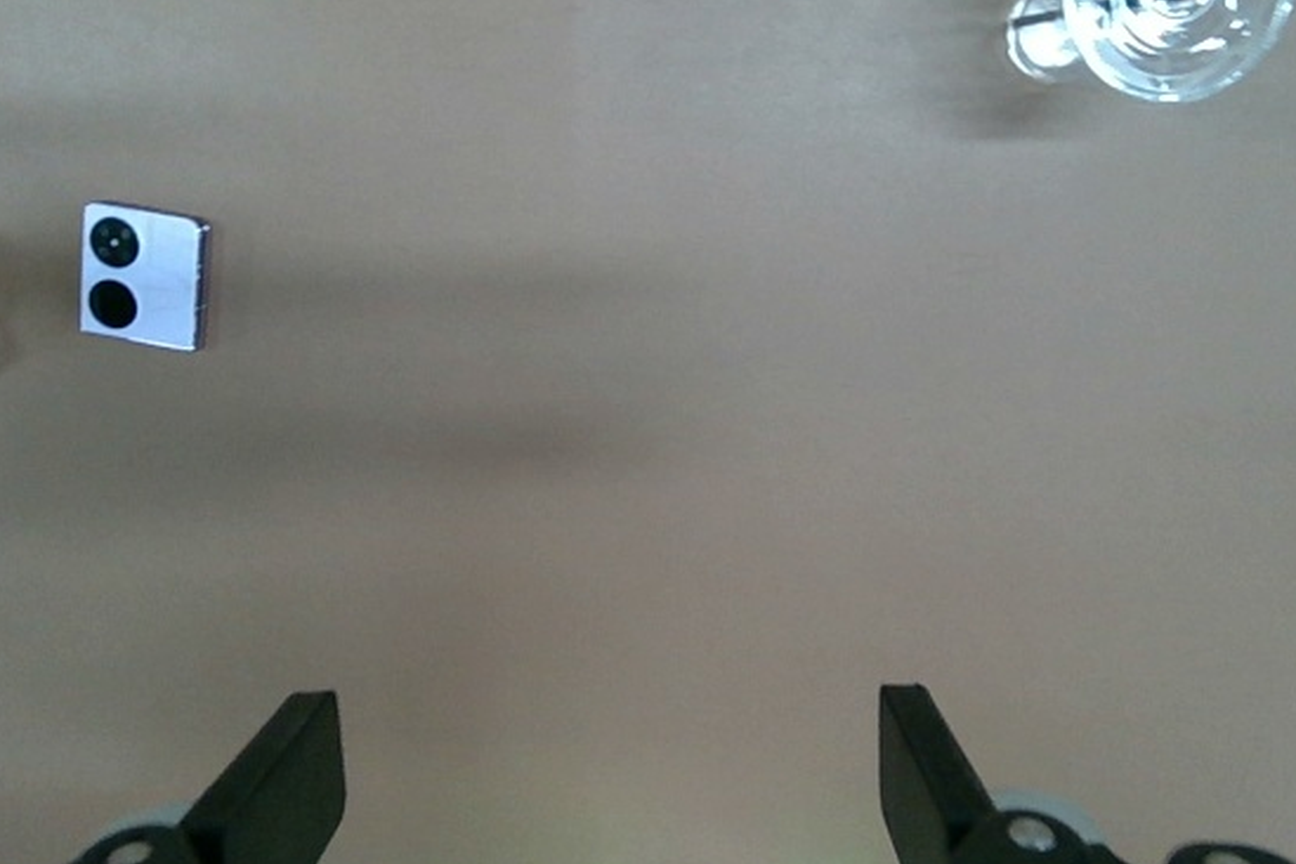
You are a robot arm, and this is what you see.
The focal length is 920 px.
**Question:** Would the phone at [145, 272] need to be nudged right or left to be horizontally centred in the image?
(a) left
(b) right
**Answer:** (b) right

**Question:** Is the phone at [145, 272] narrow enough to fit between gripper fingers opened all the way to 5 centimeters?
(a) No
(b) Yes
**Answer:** (a) No

